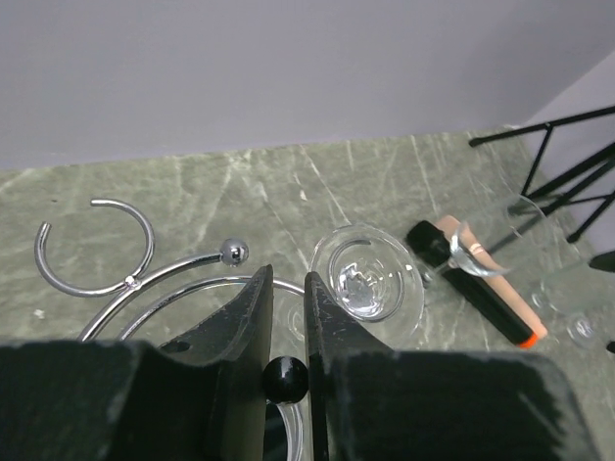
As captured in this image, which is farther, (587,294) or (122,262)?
(587,294)

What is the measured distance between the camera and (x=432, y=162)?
704 mm

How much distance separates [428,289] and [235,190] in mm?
312

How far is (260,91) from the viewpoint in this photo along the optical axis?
47.9 centimetres

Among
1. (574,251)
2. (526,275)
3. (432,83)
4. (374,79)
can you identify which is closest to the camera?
(374,79)

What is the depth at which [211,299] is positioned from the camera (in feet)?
1.433

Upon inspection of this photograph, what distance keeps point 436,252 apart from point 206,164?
345 millimetres

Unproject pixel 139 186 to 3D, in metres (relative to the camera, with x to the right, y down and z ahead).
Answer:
(-0.205, -0.054, 0.466)

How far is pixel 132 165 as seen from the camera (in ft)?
1.559

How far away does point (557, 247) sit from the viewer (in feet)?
2.403

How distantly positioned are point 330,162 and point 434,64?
0.211 meters

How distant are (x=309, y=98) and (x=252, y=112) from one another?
83 millimetres

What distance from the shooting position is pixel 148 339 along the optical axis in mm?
393

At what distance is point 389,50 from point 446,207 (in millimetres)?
285

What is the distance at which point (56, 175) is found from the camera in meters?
0.434

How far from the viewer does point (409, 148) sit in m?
0.698

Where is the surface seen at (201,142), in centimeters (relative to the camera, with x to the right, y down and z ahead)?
(-14.2, -11.8, 51.2)

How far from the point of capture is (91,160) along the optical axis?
0.456m

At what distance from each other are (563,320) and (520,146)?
40.2 centimetres

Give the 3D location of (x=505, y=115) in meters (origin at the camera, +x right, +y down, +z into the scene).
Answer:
(0.424, -0.245, 0.814)

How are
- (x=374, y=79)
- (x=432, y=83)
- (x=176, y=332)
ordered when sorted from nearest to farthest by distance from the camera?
(x=176, y=332) → (x=374, y=79) → (x=432, y=83)

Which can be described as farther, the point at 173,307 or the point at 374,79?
the point at 374,79
